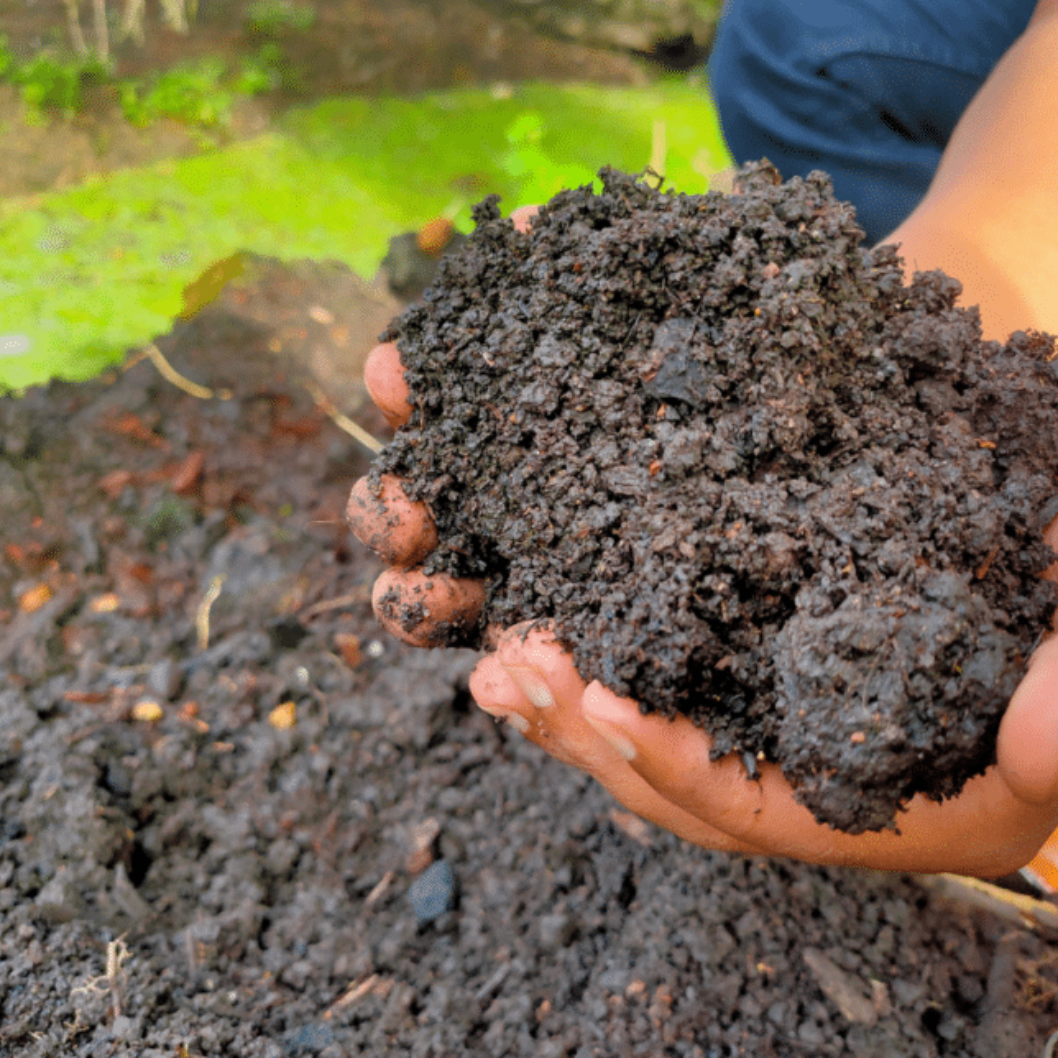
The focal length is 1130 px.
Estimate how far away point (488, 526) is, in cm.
26.4
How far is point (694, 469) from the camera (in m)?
0.244
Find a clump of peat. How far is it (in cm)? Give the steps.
Location: (746, 475)
Endpoints: (446, 263), (1022, 667)
Apparent size = sqrt((1022 - 446)^2 + (667 - 263)^2) = 704 px
Actual size: about 15.5 cm
Depth = focal length * actual size / apparent size = 1130 * 15.5 / 704 = 24.9 cm
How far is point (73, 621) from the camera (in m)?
0.370
